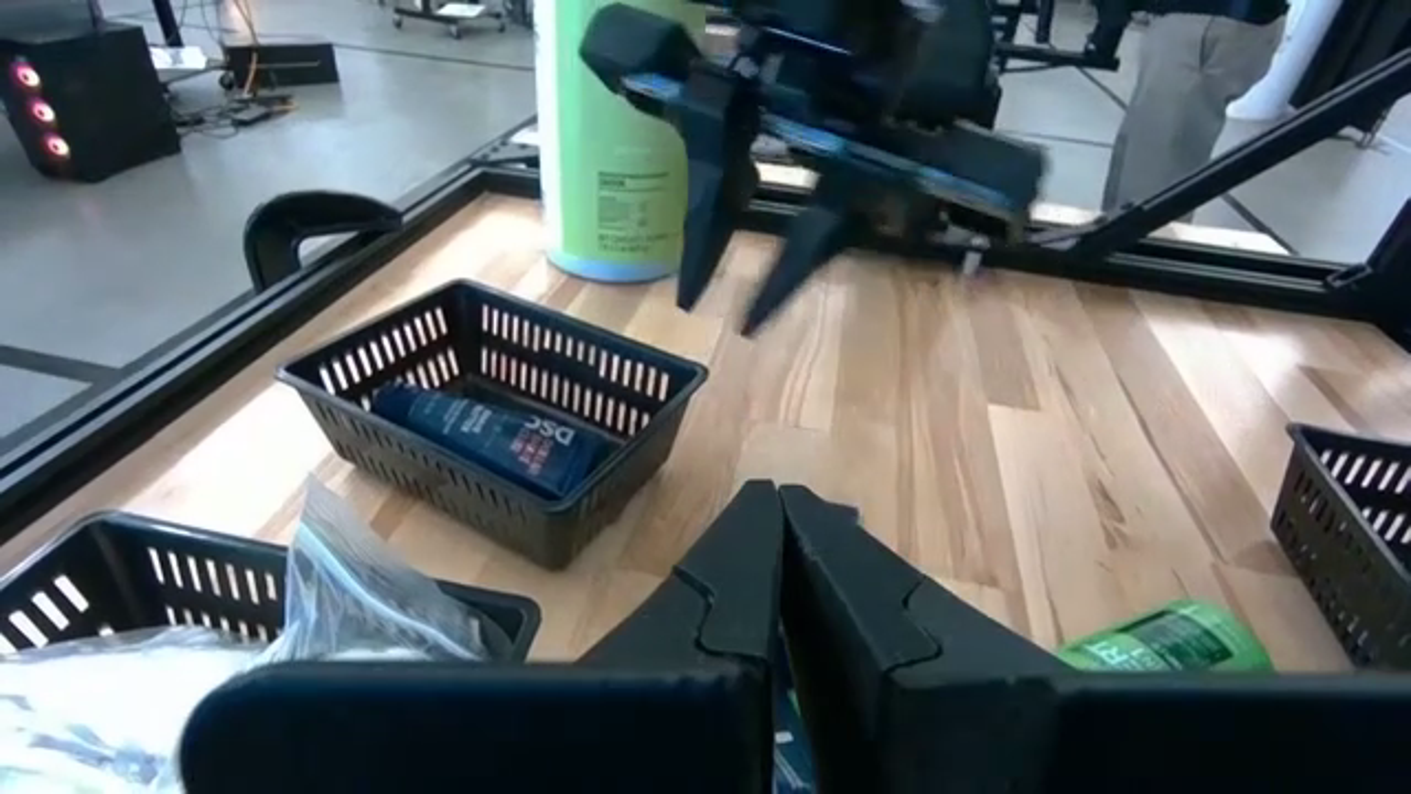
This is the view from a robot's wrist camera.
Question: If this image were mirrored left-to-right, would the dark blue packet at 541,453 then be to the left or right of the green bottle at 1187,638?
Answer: right

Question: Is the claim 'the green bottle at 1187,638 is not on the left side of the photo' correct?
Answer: yes

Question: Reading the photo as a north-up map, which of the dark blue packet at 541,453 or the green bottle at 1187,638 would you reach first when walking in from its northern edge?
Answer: the dark blue packet

